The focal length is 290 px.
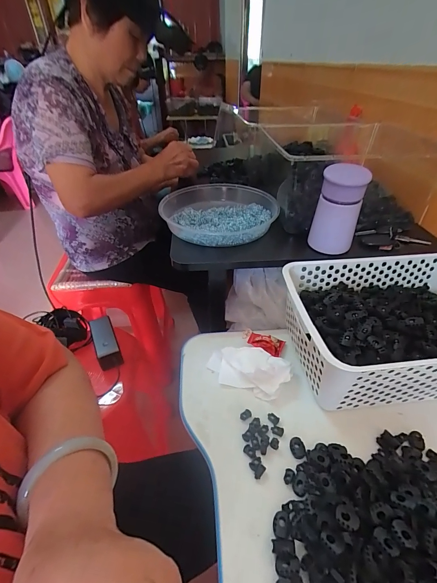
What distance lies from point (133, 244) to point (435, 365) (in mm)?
762

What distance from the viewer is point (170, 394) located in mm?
1027

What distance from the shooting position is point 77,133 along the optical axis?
0.651m

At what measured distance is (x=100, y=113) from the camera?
769mm

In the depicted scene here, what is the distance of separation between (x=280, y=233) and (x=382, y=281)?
0.200m

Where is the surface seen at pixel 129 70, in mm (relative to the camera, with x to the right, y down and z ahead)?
(-238, -588, 780)

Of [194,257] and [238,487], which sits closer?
[238,487]

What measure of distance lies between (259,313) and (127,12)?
0.850 m

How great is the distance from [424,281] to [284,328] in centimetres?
26.2

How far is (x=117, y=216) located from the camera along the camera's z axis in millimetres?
823

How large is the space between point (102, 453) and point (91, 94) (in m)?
0.843

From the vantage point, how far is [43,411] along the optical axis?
26.9 cm

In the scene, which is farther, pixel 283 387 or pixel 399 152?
pixel 399 152

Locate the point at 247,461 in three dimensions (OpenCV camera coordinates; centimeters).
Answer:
(3.3, 19.7, 34.0)

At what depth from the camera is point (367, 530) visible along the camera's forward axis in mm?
267

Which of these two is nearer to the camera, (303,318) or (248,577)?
(248,577)

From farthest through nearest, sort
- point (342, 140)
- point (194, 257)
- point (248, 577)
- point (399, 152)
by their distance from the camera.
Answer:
1. point (342, 140)
2. point (399, 152)
3. point (194, 257)
4. point (248, 577)

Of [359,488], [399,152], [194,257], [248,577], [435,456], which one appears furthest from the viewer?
[399,152]

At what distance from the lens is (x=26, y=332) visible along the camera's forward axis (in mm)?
306

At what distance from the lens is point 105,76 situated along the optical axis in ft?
2.542

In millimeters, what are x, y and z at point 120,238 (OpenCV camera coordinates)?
(-278, -150, 833)

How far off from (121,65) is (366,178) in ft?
2.357

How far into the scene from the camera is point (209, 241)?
52.9cm
